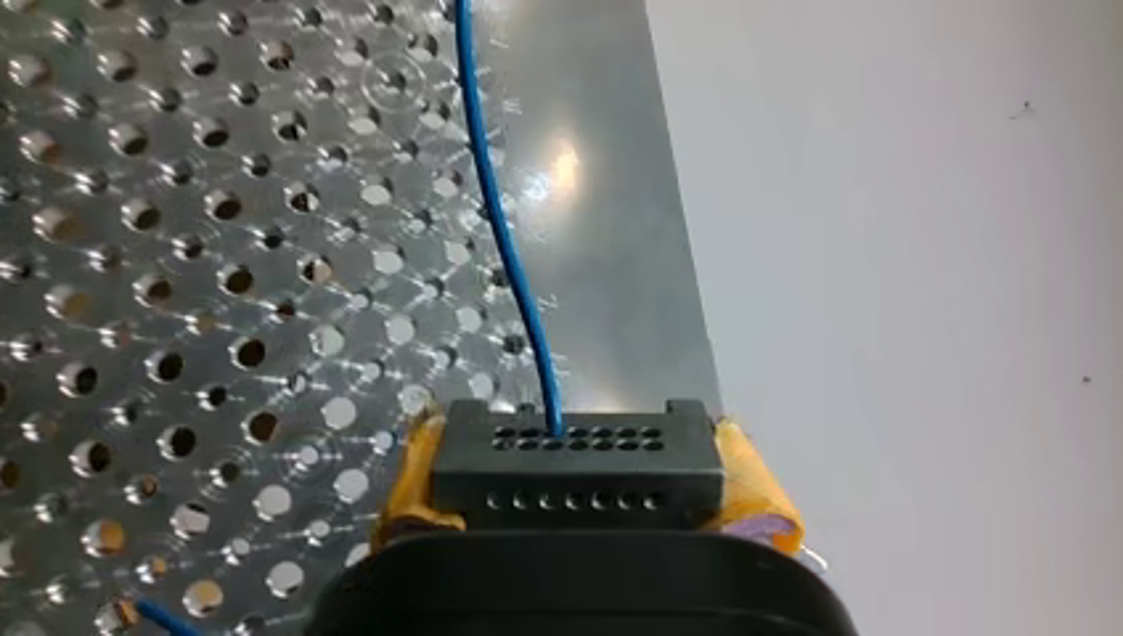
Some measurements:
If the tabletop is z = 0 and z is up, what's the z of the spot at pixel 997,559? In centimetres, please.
0.0 cm
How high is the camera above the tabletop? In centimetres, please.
22.4 cm
